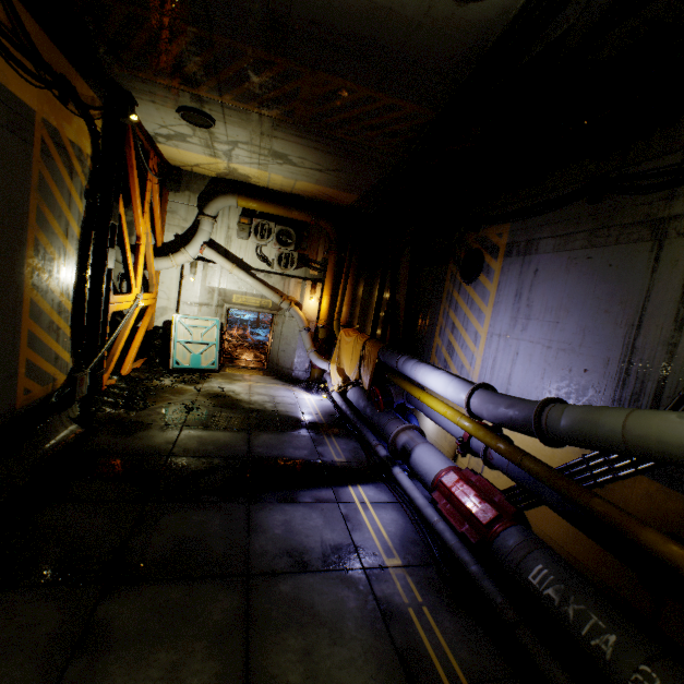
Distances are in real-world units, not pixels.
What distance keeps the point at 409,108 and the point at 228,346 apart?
47.1 feet

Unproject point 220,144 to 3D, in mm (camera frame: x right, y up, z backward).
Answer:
(-3360, 5467, -9673)

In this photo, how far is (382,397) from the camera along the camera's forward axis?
9.25m

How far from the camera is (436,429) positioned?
8.77 metres

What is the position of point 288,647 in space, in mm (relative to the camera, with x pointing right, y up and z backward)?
(-532, -3028, -3476)

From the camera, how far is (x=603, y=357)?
195 inches

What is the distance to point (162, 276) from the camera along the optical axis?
42.5 ft

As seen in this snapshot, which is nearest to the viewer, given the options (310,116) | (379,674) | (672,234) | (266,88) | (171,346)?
(379,674)

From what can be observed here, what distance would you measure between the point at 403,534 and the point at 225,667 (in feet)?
10.1

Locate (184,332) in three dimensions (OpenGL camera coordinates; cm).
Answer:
(-565, 35, -1259)

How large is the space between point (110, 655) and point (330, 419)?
7.32 meters

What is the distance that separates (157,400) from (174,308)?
4924 mm

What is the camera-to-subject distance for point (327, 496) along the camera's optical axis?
6.22 metres

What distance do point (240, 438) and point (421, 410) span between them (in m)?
4.24

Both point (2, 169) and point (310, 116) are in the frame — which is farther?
point (310, 116)

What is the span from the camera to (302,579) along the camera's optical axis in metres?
4.33

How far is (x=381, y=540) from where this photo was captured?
208 inches

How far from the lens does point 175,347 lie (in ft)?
40.3

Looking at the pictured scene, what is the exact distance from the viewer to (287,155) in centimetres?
965

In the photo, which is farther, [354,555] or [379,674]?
[354,555]

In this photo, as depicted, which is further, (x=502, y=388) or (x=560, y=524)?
(x=502, y=388)

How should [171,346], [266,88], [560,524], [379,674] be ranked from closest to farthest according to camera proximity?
[379,674] → [560,524] → [266,88] → [171,346]

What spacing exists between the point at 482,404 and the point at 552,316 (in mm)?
1990
